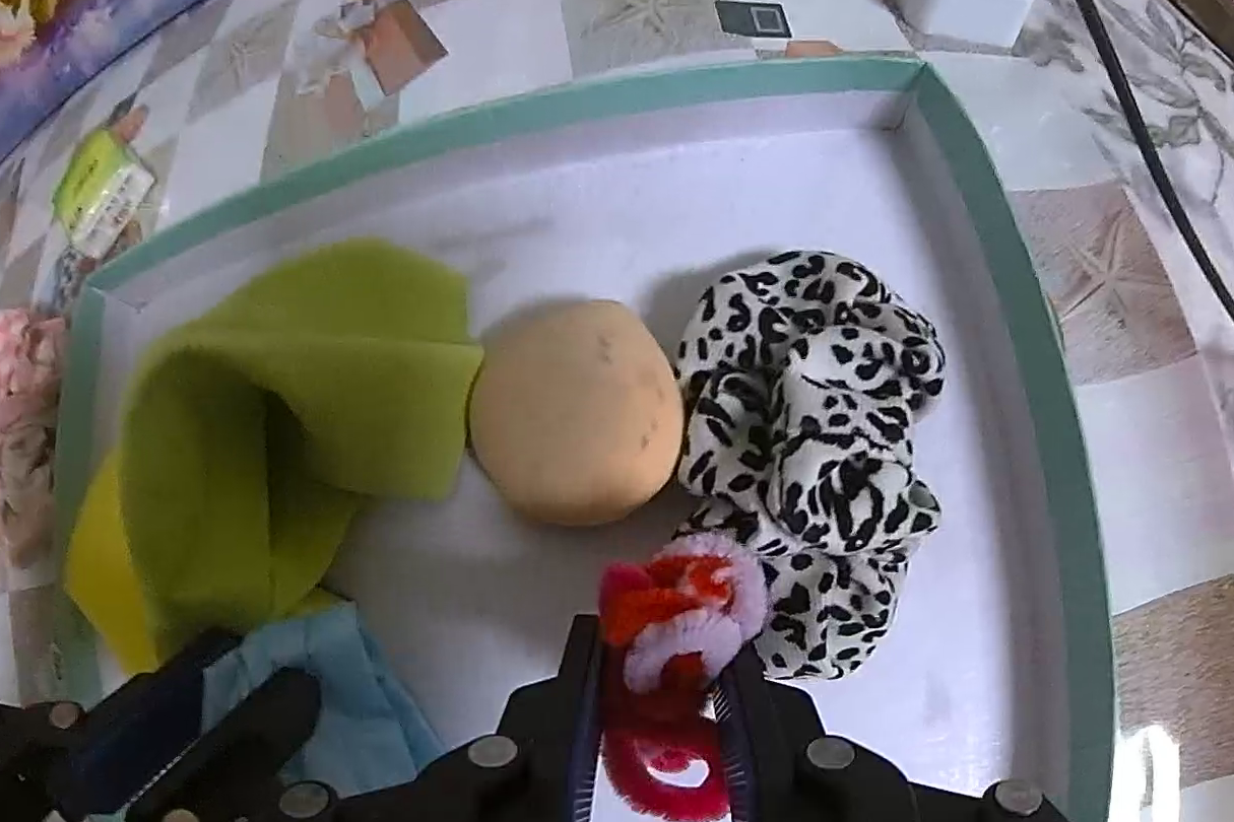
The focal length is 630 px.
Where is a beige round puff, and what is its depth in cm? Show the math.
Location: (576, 411)
Opposite edges: (576, 299), (576, 526)
Size in pixels = 526 - 299 = 227 px
True size ~ 5.0 cm
Distance from the camera = focal length * true size / size in pixels = 630 * 5.0 / 227 = 13.9 cm
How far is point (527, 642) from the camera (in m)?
0.146
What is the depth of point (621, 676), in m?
0.103
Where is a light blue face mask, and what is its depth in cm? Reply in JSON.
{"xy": [345, 670], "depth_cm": 11.6}
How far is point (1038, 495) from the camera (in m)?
0.131
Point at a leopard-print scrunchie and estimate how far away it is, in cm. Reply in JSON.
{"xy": [813, 416], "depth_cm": 11.0}
